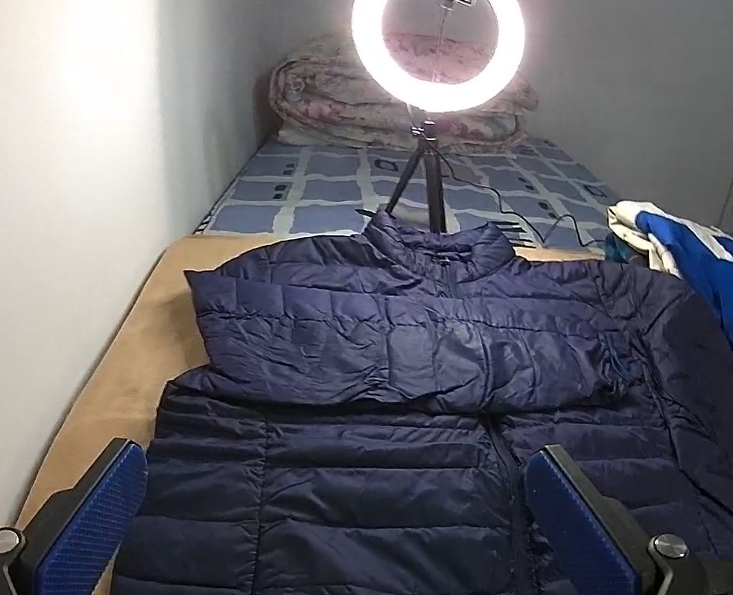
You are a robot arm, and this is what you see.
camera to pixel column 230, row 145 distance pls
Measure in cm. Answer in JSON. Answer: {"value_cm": 95.4}
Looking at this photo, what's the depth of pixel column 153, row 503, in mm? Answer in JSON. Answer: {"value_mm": 300}
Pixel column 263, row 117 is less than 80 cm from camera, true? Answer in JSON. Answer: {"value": false}
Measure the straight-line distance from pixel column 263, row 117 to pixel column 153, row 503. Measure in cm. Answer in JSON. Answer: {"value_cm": 114.2}
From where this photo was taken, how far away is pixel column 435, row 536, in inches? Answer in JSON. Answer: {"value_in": 11.7}
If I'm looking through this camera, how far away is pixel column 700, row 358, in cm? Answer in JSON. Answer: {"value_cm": 40.8}
